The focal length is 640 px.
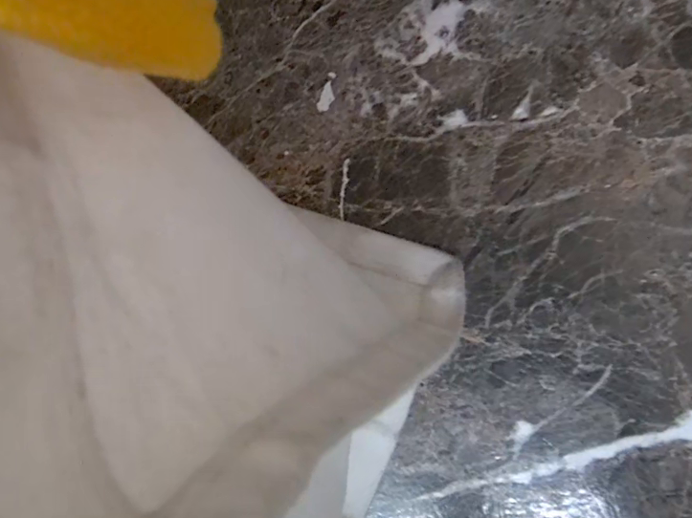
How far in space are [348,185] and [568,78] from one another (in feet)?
0.276

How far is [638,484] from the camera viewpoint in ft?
0.915

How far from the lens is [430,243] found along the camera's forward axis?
275 millimetres

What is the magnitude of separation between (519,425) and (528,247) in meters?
0.063

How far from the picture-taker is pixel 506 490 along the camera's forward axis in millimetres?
279

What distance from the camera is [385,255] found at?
0.271 meters

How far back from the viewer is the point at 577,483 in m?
0.279

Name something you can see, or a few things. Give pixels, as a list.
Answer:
- cloth (111, 355)

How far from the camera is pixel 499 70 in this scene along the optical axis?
0.271 metres

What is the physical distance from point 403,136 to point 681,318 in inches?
4.35

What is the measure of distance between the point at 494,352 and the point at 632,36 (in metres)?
0.117

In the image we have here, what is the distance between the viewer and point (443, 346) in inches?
10.38

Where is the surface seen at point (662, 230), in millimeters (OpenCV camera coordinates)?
(103, -10, 274)

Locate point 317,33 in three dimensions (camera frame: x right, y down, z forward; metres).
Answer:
(-0.014, -0.087, 0.271)

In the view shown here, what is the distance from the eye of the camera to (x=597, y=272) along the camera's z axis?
275 mm
